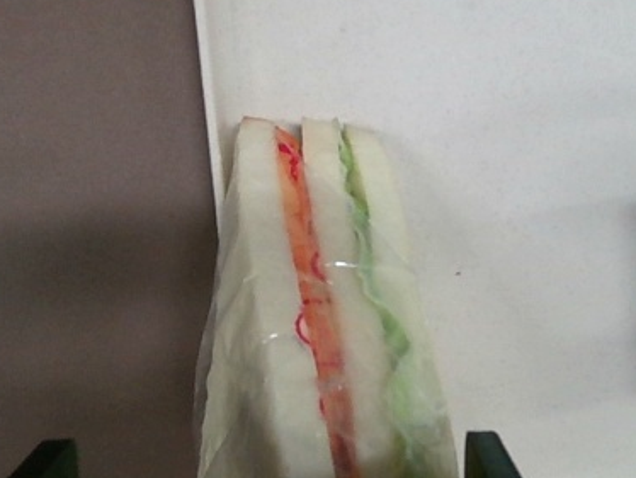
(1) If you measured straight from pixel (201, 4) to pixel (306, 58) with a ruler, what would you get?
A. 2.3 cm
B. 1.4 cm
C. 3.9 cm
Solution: C
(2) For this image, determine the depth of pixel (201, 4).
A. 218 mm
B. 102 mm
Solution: A
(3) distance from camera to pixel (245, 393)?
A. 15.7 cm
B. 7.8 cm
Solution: A
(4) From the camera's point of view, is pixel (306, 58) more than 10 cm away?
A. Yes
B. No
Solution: A
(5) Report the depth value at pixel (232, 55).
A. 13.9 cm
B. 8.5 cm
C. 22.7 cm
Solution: C
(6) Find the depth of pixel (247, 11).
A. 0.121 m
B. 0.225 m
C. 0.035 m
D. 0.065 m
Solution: B
